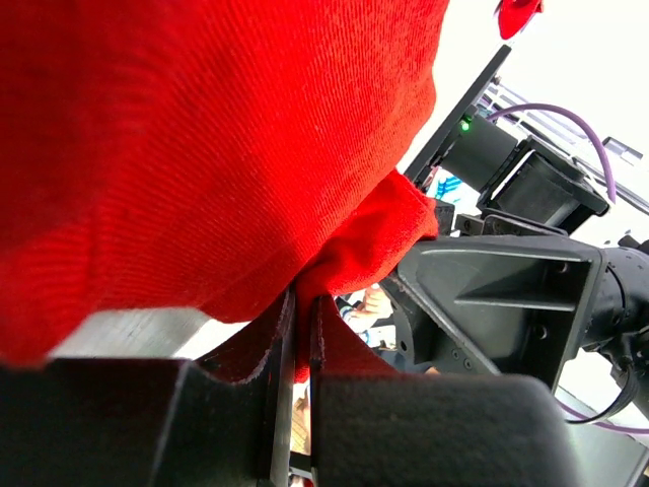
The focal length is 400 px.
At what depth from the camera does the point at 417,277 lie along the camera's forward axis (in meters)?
0.144

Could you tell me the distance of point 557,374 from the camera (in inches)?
6.52

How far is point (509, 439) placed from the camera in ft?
0.097

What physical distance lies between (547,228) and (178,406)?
0.635 feet

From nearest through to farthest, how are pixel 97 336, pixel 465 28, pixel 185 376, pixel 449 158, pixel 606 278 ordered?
pixel 185 376 < pixel 97 336 < pixel 465 28 < pixel 606 278 < pixel 449 158

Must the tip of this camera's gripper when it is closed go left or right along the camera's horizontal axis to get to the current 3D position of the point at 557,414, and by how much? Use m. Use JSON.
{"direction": "right", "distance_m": 0.026}

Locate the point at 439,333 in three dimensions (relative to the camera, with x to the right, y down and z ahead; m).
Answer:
(0.070, 0.052, 0.238)

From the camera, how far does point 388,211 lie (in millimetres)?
141

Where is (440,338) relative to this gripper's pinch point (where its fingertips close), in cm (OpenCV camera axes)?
(7.6, 3.8, 8.8)

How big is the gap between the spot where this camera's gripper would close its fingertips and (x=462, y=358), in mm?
121

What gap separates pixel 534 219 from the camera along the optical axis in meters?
0.356

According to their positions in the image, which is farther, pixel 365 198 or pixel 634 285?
pixel 634 285

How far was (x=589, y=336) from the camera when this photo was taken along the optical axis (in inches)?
8.21

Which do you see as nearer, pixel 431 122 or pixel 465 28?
pixel 465 28

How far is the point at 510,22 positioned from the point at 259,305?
0.730 feet

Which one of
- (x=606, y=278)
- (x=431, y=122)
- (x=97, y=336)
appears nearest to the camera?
(x=97, y=336)

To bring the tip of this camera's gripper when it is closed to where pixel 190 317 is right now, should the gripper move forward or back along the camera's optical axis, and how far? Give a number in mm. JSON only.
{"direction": "back", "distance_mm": 43}

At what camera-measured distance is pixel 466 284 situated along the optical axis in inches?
5.99

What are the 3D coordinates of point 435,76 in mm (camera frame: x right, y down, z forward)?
(57, -85, 198)

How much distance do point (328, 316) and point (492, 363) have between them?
0.317ft

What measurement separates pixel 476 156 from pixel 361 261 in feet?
0.965

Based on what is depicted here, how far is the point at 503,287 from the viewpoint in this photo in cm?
15.9

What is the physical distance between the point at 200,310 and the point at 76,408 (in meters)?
0.082

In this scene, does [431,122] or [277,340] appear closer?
[277,340]

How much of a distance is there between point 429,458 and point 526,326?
0.167 metres

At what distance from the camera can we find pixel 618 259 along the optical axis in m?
0.229

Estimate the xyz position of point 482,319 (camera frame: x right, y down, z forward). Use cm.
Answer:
(6.5, 3.0, 16.1)
